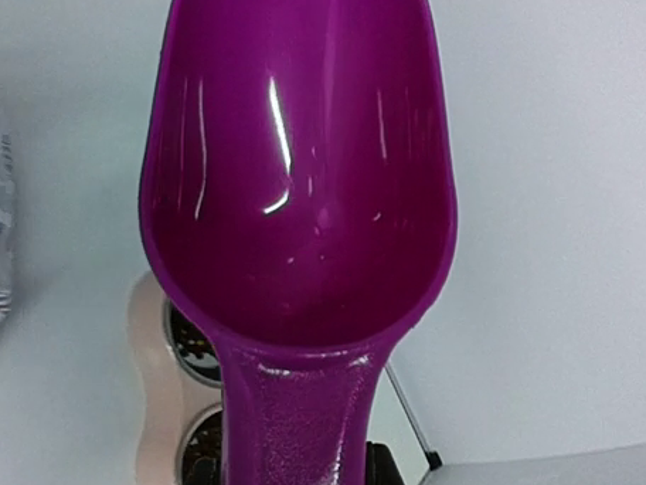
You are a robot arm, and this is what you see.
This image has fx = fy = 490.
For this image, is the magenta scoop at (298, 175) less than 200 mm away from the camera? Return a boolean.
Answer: True
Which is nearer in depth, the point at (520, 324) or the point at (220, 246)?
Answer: The point at (220, 246).
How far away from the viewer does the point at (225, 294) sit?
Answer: 87 mm.
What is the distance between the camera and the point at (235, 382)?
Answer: 70 mm.
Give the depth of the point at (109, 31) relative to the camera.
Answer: 541 mm.
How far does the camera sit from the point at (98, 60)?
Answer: 518 mm.
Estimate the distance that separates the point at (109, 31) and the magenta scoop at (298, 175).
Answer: 561 mm.
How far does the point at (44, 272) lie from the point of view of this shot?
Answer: 408 mm.
